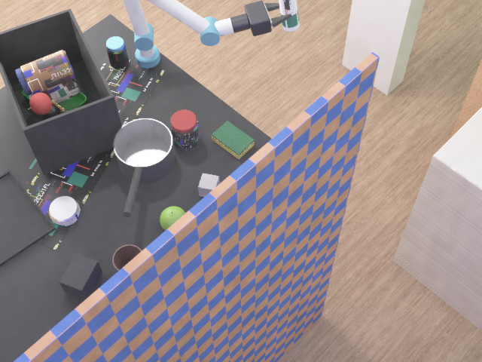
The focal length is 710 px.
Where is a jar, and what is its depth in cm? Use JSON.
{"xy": [117, 52], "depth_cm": 222.7}
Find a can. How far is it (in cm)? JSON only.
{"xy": [64, 210], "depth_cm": 197.4}
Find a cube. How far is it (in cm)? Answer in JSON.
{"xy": [208, 184], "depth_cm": 199.8}
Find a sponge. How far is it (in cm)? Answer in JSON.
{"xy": [233, 139], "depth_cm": 210.6}
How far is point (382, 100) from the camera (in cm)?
339.5
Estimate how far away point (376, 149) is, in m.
3.244
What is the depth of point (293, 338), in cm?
269.6
